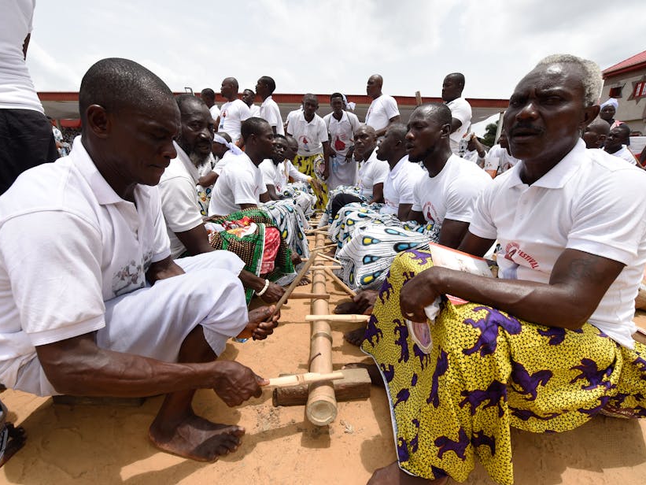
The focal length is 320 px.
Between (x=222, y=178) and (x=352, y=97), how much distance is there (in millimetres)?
10671

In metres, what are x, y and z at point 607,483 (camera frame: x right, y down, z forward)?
(1.30, 1.10, 1.42)

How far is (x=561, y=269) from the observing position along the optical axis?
1301mm

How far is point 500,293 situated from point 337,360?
51.9 inches

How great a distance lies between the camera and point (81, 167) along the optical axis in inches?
52.6

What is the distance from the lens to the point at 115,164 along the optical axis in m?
1.41

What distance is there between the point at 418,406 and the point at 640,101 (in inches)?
786

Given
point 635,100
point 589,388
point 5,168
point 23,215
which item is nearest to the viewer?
point 23,215

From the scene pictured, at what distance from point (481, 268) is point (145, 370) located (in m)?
1.75

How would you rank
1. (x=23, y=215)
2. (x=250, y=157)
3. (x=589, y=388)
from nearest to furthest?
(x=23, y=215) < (x=589, y=388) < (x=250, y=157)

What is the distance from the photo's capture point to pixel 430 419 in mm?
1323

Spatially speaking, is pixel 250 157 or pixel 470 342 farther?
pixel 250 157

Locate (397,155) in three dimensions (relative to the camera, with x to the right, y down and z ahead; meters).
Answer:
(0.99, -1.15, 4.16)

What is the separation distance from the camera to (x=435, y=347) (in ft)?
4.50

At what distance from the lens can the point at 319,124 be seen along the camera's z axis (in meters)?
7.00

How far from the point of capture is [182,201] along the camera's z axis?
7.49ft

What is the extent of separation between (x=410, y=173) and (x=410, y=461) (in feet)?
9.91

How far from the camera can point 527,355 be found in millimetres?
1242

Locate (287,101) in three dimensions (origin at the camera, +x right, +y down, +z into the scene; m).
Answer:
(-1.38, -5.53, 12.57)

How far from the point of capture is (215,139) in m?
5.37

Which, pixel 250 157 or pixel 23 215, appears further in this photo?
pixel 250 157

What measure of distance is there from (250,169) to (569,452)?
3439mm

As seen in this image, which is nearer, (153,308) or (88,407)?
(153,308)
